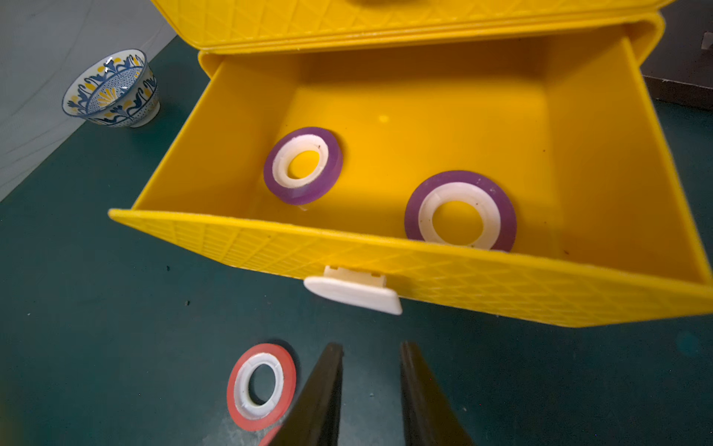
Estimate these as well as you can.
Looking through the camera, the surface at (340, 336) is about 0.20 m away.
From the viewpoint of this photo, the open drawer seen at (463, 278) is 0.08 m away.
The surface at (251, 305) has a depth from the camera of 0.22 m.
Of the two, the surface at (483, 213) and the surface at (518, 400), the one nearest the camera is the surface at (483, 213).
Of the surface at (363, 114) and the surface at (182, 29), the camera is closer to the surface at (182, 29).
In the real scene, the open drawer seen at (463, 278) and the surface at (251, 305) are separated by 0.20 m, point to point.
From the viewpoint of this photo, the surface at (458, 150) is 0.15 m away.
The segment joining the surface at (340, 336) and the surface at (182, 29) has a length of 0.20 m.
